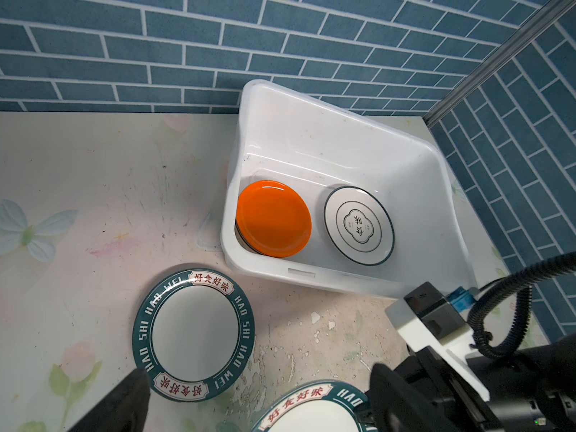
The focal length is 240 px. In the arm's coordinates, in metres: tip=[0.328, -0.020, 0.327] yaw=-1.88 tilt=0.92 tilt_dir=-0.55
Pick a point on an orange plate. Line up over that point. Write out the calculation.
Orange plate: pixel (273, 219)
Going straight down, the gripper lands at: (195, 359)
Error right in the image: about 0.121 m
Error up in the image: about 0.222 m
Image right, in the arm's axes = (cos(yaw), sin(yaw)) = (cos(-1.88), sin(-1.88)) = (-0.304, -0.953)
Image up, in the arm's axes = (-sin(yaw), cos(yaw)) = (0.953, -0.304)
Move = error right * image right + error up * image up = 0.121 * (-0.304, -0.953) + 0.222 * (0.953, -0.304) = (0.175, -0.183) m
Target = tip + move = (0.328, -0.020) + (0.175, -0.183) = (0.503, -0.203) m
Distance to move = sqrt(0.175^2 + (-0.183)^2) = 0.253 m
Lined up to begin with (within 0.02 m)? 0.253 >= 0.02, so no
